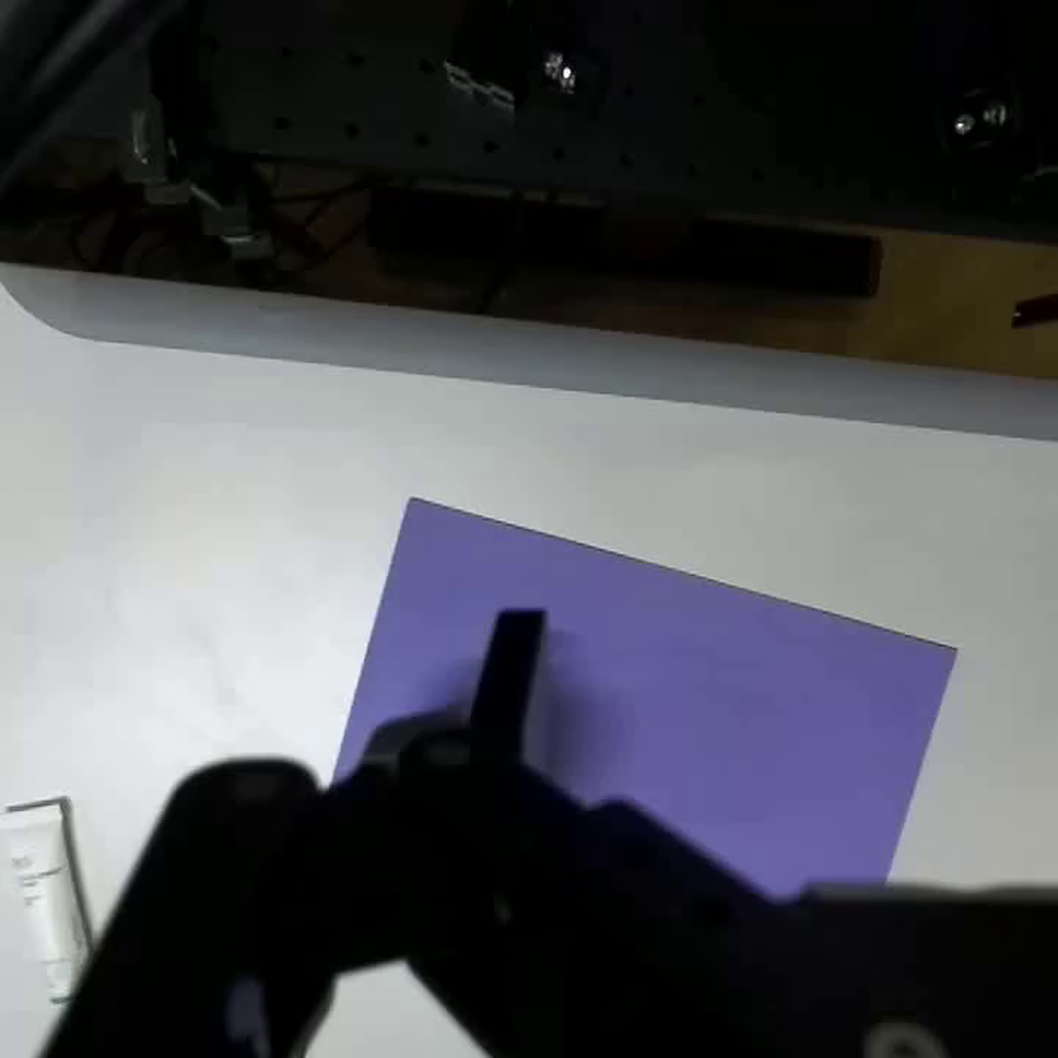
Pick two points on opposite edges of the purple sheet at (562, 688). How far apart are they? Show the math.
True size ≈ 32.6 cm
Opposite edges: (372, 636), (913, 785)
Size in pixels = √((913 − 372)² + (785 − 636)²) = 561 px
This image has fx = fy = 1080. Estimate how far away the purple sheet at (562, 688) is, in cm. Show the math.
Distance = focal length × true size / size in pixels = 1080 × 32.6 / 561 = 62.8 cm
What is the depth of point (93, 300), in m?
0.568
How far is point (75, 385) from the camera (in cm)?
57.2
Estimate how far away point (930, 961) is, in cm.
8.8
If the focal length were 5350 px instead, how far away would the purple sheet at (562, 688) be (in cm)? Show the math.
Distance = focal length × true size / size in pixels = 5350 × 32.6 / 561 = 310.9 cm
